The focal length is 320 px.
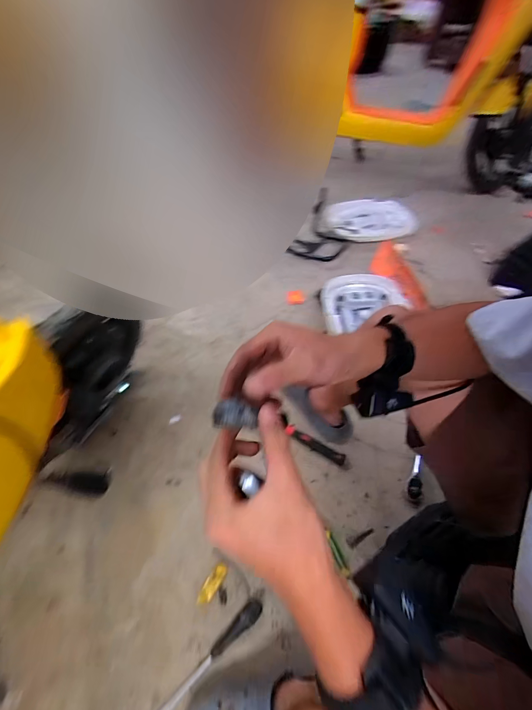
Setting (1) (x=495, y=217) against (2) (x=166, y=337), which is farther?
(1) (x=495, y=217)

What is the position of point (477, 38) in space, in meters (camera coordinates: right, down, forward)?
(0.844, -1.263, 1.271)

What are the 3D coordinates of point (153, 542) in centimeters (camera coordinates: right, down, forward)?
(-23.9, 39.9, 68.0)

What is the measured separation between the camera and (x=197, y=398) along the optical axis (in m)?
0.885

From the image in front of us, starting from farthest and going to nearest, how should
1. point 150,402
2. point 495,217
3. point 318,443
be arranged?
point 495,217
point 150,402
point 318,443

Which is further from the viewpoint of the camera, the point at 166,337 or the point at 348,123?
the point at 348,123

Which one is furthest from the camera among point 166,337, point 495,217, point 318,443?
point 495,217

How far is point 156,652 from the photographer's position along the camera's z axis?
1.885 ft

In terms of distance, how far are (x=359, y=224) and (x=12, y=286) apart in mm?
1398

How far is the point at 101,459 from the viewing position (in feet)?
2.502

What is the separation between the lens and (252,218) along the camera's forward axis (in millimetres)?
1414

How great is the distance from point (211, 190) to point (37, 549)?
50.78 inches

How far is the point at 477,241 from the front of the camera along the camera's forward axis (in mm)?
1262

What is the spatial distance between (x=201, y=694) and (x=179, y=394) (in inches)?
22.99

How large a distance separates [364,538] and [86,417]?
62.8cm

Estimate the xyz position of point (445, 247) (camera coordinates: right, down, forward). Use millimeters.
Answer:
(712, -428, 1266)

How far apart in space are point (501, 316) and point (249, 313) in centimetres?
79.5

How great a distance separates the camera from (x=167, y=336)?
3.312 feet

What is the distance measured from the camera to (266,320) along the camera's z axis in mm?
1056

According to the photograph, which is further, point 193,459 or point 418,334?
point 193,459

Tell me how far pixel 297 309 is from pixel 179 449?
0.593 metres

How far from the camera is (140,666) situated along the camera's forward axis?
564 mm

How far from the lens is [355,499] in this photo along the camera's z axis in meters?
0.726
